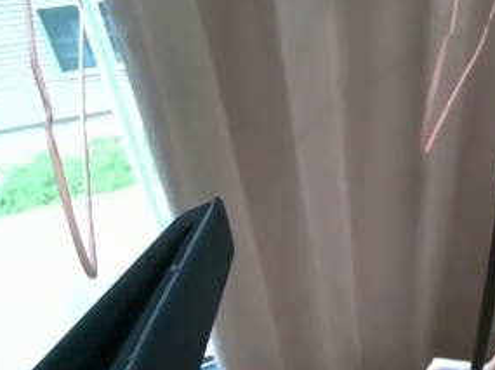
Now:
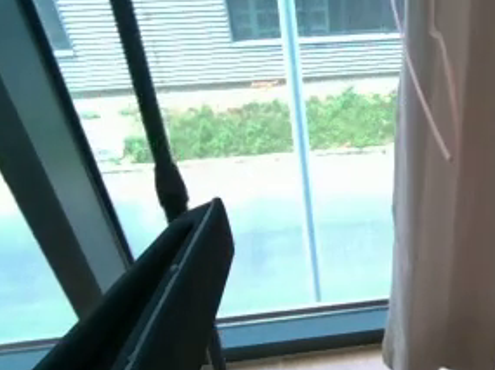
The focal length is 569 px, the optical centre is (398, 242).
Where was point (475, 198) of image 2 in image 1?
[271, 240]
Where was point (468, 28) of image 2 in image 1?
[199, 63]
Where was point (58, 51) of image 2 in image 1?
out of view
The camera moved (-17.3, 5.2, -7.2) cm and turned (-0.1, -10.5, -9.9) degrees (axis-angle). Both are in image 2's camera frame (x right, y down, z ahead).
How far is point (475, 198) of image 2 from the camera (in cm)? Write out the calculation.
In image 1: (271, 240)
Lens distortion: small
With the camera's turn undone = (271, 240) rotated by (0.1, 10.5, 9.9) degrees = (379, 227)
Parallax in x = 379 - 475 = -96 px
Pixels from centre = 379 - 398 = -19 px
Depth = (focal length * move right - pixels from centre * move ahead) / parallax = (569 * (-17.3) - (-19) * (-7.2)) / (-96) = (-9843.7 - 136.8) / (-96) = -9980.5 / (-96) = 104.0 cm
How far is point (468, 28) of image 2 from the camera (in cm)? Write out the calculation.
In image 1: (199, 63)
Lens distortion: small
With the camera's turn undone = (199, 63) rotated by (0.1, 10.5, 9.9) degrees = (341, 48)
Parallax in x = 341 - 468 = -127 px
Pixels from centre = 341 - 398 = -57 px
Depth = (focal length * move right - pixels from centre * move ahead) / parallax = (569 * (-17.3) - (-57) * (-7.2)) / (-127) = (-9843.7 - 410.4) / (-127) = -10254.1 / (-127) = 80.7 cm
